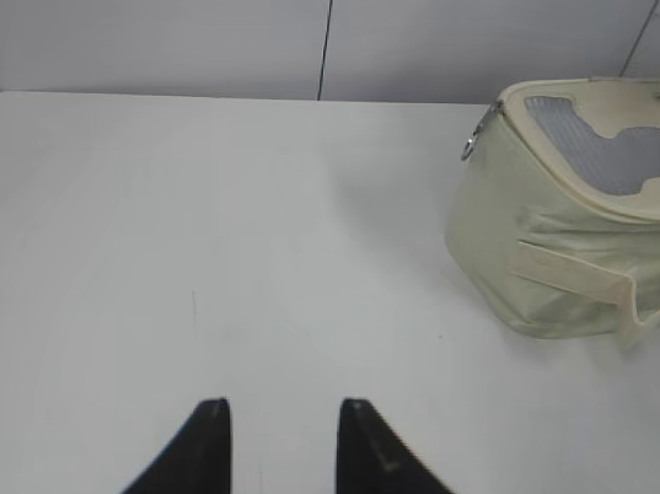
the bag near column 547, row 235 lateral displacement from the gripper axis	183 mm to the right
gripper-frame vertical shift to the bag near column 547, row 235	47 mm down
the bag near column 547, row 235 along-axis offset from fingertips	297 mm
